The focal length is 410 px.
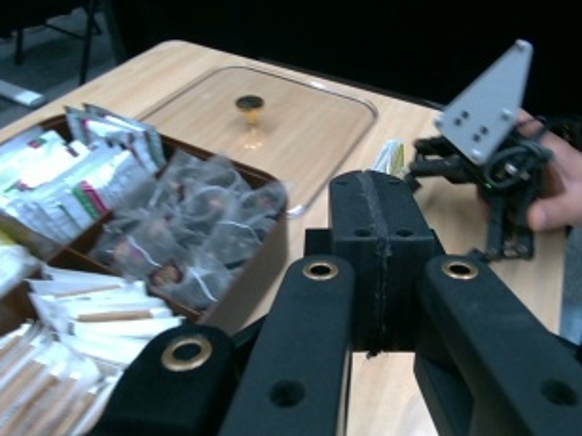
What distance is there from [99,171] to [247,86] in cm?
28.4

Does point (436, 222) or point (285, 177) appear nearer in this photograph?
point (436, 222)

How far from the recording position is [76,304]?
27.2 centimetres

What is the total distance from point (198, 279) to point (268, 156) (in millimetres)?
216

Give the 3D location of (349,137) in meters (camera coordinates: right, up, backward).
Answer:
(0.071, 0.096, -0.484)

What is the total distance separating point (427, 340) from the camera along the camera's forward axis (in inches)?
3.16

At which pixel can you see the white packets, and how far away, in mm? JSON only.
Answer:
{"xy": [90, 319], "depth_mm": 267}

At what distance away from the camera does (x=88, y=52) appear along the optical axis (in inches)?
72.02

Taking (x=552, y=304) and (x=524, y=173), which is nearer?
(x=524, y=173)

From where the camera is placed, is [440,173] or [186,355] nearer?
[186,355]

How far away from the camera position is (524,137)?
0.274 m

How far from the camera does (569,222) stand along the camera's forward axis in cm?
29.7

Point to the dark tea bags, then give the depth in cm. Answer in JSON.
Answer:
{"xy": [190, 226], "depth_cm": 30.5}

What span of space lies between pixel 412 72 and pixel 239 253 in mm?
571

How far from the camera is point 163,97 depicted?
0.551 meters

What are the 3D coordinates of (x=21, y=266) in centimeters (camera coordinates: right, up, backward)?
(-20.2, -3.7, -33.4)

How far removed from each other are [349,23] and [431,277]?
78.8 centimetres

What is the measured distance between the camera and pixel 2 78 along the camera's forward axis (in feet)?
6.588

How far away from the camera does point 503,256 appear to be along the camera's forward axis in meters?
0.299
